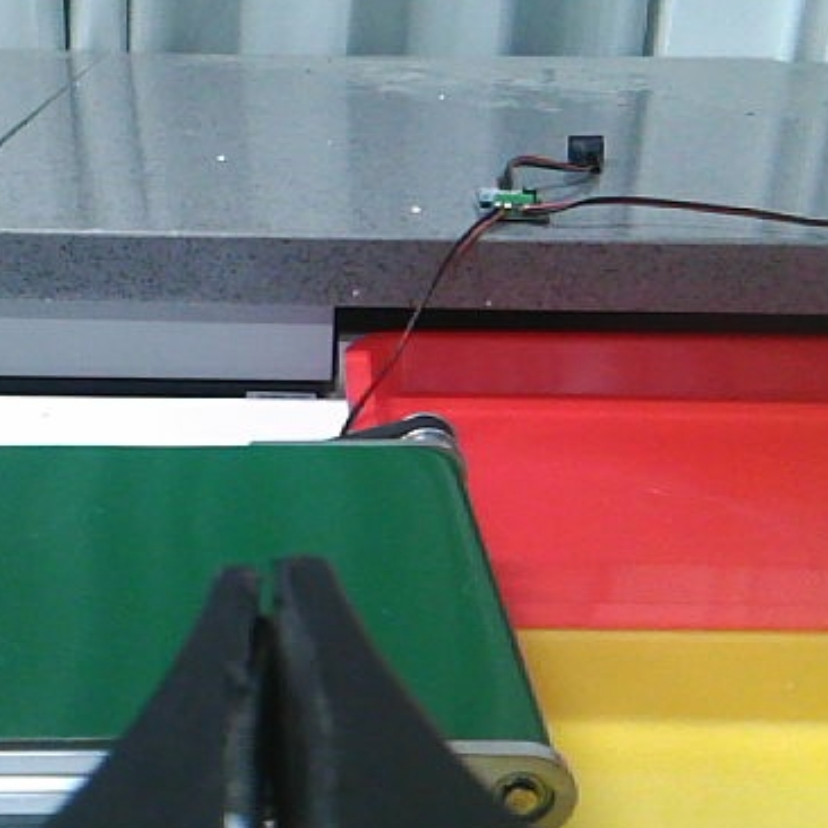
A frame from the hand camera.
distance left right from fingers to the red tray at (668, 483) (centimeters)?
Answer: right by 18.1
What's the forward offset of the red tray from the fingertips along the tool axis (centimeters)?
Answer: 36.8
